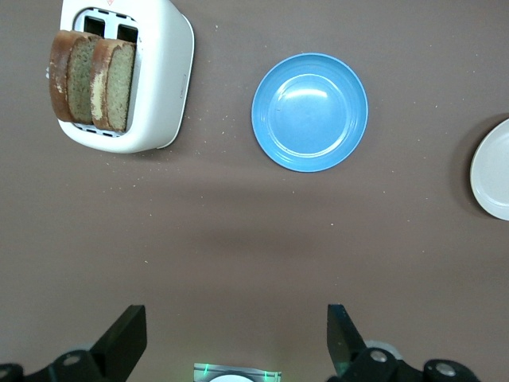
> The beige plate seen at [494, 170] or the white toaster seen at [162, 76]: which one is farther away from the camera?
The beige plate.
> Planning a pinch grasp: is the blue plate seen at [310, 111] narrower than the 10 cm finger gap? Return a boolean.
False
